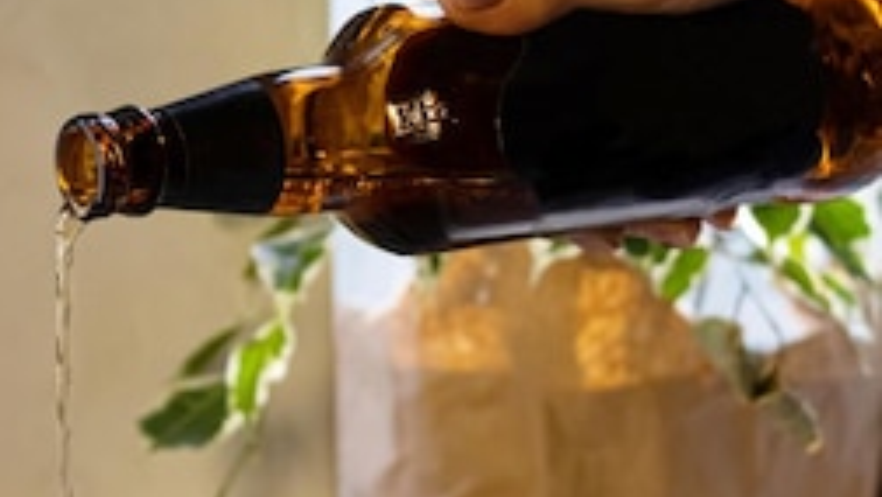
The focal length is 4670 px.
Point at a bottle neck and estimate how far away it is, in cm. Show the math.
Pixel: (176, 155)
Edges: (57, 173), (281, 141)
Apparent span = √((281 - 57)² + (173 - 141)²) = 226 px
True span ≈ 5.7 cm
Distance = focal length × true span / apparent span = 4670 × 5.7 / 226 = 117.8 cm
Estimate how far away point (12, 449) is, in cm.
166.4
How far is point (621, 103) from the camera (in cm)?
122.6
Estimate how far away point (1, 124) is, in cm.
166.8
